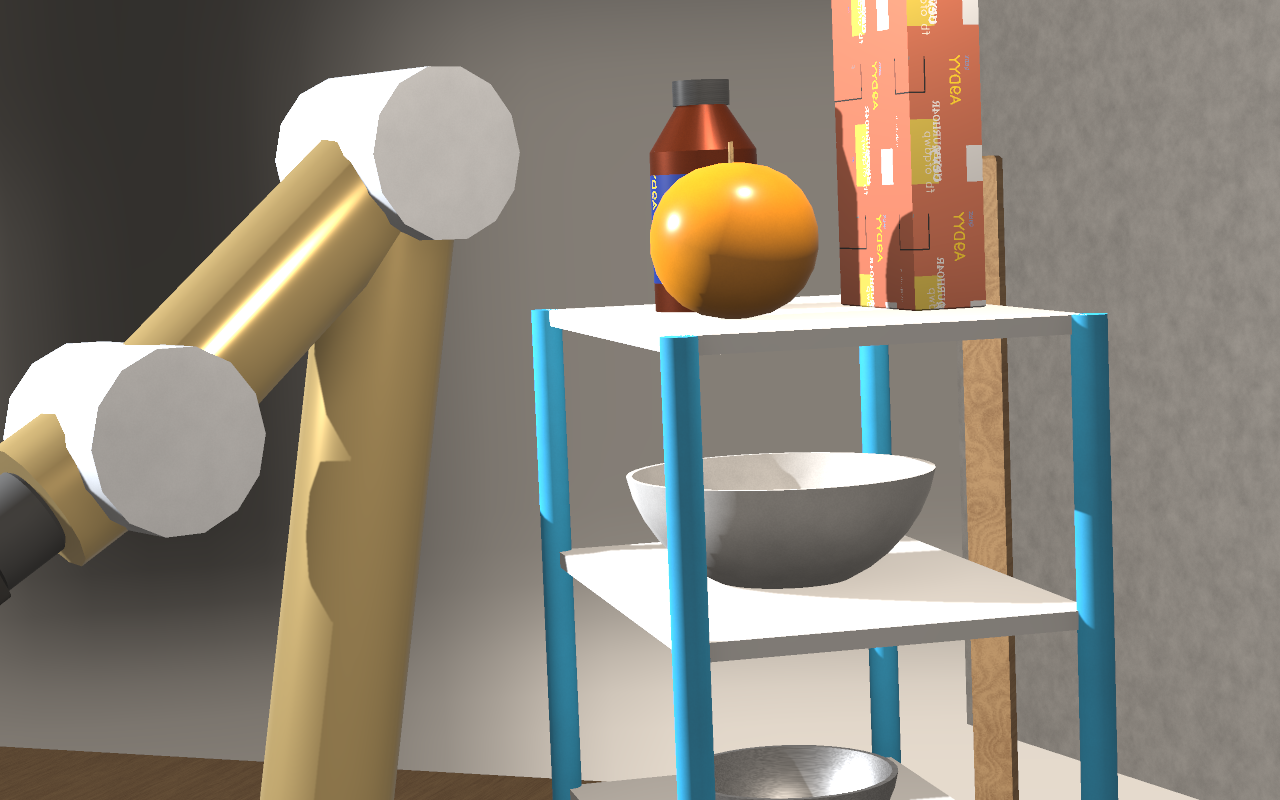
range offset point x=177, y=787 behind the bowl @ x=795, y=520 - 5.066 metres
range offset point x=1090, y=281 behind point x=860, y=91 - 4.709 metres
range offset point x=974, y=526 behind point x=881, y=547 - 1.997 metres
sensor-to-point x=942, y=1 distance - 1.119 metres
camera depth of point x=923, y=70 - 1.118 metres
